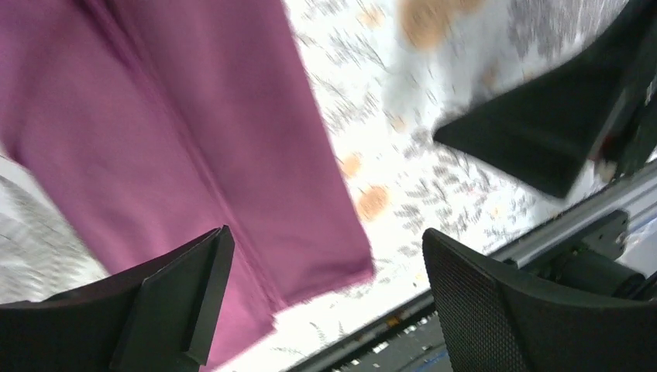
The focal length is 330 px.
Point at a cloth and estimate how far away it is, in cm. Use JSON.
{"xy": [194, 139], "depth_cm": 20.4}
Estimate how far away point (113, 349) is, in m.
0.068
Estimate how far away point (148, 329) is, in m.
0.081
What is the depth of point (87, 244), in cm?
20.1
